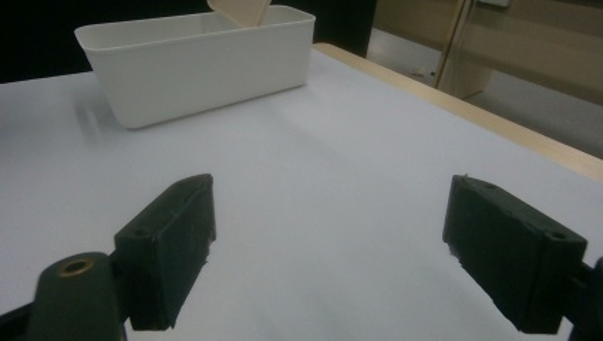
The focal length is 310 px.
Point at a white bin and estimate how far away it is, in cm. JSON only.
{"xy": [199, 64], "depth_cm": 35.0}
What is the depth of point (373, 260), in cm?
23.1
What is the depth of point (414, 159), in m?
0.330
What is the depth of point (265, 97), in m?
0.429
